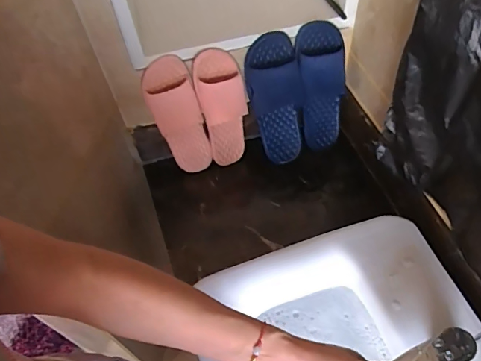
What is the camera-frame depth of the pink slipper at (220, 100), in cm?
93.1
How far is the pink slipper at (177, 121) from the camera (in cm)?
90.7
